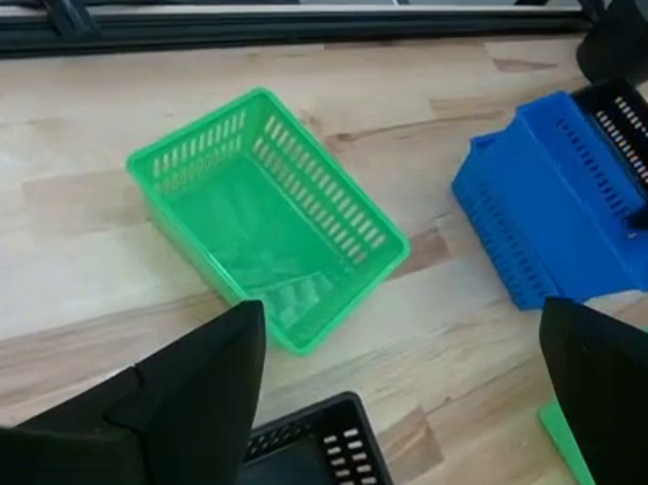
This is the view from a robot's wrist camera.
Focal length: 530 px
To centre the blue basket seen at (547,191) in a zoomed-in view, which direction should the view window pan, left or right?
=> Right.
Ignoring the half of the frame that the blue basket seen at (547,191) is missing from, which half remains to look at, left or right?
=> Right.
